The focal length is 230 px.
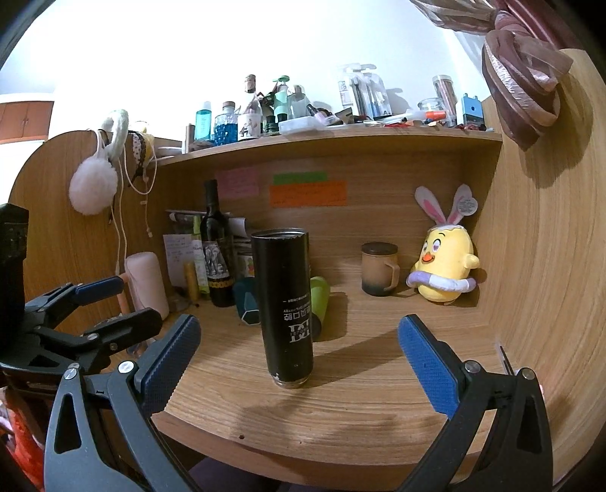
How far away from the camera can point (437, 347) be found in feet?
0.25

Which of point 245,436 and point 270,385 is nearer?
point 245,436

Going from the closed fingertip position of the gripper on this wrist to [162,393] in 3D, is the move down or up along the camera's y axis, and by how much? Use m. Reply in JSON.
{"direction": "down", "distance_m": 0.017}

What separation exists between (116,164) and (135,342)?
1.533 feet

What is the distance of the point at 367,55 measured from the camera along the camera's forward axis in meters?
0.46

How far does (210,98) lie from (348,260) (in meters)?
0.67

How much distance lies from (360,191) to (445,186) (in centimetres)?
23.1

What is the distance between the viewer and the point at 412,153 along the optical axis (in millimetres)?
497

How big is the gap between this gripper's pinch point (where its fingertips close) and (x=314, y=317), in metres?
0.25

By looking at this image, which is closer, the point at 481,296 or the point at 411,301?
the point at 481,296

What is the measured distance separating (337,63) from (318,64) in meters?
0.05

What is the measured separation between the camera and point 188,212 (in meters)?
0.54

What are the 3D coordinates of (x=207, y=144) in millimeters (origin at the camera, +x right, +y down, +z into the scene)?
(-201, -234, 448)

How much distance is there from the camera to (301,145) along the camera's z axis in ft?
1.34

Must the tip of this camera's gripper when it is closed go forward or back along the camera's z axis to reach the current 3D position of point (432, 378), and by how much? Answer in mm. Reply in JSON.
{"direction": "back", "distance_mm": 58}

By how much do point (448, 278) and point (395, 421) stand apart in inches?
11.96

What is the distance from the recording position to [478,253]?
0.41 m

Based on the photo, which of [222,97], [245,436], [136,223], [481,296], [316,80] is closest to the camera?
[245,436]

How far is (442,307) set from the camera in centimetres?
44.2

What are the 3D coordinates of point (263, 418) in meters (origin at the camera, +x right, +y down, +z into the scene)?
(-0.043, 0.201, 0.226)

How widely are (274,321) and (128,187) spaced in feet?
1.53

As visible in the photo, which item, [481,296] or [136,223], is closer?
[481,296]

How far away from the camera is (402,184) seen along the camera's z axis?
0.53 meters

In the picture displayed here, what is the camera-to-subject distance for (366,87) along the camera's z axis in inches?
17.65

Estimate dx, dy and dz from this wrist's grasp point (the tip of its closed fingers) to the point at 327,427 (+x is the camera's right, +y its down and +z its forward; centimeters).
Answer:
(3.1, 16.4, 8.0)

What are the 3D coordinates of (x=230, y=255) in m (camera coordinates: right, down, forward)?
(-0.156, 0.009, 0.514)

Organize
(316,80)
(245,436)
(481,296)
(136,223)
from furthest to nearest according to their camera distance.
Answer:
(316,80)
(136,223)
(481,296)
(245,436)
